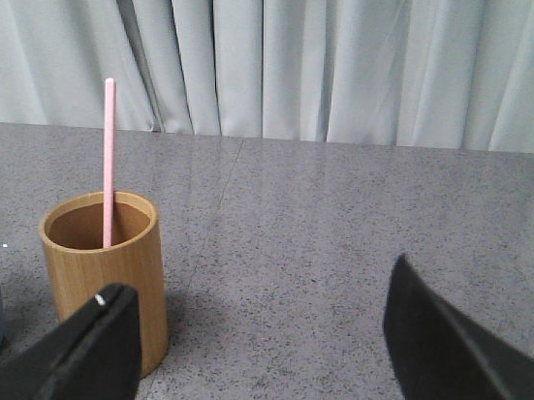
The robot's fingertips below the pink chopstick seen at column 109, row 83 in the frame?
yes
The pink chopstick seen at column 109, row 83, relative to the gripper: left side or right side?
left
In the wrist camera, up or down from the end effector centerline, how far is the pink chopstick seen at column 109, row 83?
1.3 cm up
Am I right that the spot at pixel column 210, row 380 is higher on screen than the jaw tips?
no
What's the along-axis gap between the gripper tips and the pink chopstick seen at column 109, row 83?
27.8 cm
